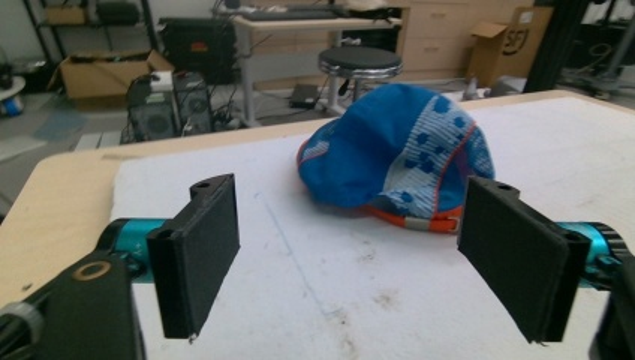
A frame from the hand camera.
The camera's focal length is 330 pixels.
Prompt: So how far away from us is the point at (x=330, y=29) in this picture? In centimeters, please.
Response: 144.7 centimeters.

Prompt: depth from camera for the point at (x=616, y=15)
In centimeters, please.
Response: 304.5 centimeters.

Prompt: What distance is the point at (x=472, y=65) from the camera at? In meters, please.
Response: 2.969 meters.

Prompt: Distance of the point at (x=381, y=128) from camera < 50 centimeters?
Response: Yes.

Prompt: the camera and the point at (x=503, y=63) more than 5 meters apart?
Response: No.

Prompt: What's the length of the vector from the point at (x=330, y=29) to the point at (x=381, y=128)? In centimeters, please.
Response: 132.5 centimeters.

